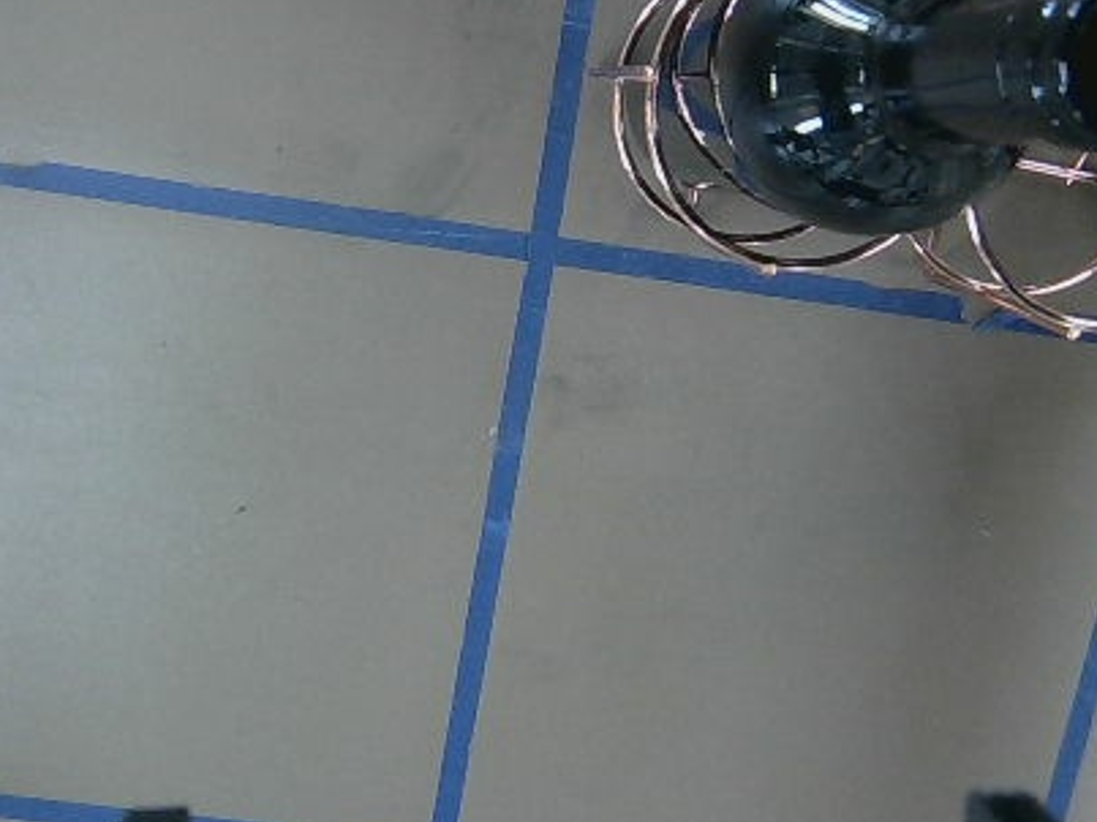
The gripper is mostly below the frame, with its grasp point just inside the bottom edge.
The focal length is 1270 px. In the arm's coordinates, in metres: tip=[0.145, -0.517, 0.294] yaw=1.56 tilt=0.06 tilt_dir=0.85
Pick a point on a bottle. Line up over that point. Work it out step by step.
Bottle: pixel (886, 63)
Spot straight below the gripper: (476, 403)
Offset right in the picture ≈ 0.078 m
Offset up in the picture ≈ 0.102 m
Picture right, in the arm's axes = (cos(yaw), sin(yaw)) = (cos(1.56), sin(1.56)) = (0.011, 1.000)
Picture up, in the arm's axes = (-sin(yaw), cos(yaw)) = (-1.000, 0.011)
Move = offset right * picture right + offset up * picture up = 0.078 * (0.011, 1.000) + 0.102 * (-1.000, 0.011) = (-0.101, 0.079) m
Target = tip + move = (0.145, -0.517) + (-0.101, 0.079) = (0.044, -0.438) m
Length of the move = sqrt((-0.101)^2 + 0.079^2) = 0.128 m
Lined up to begin with (within 0.02 m)? 0.128 >= 0.02, so no
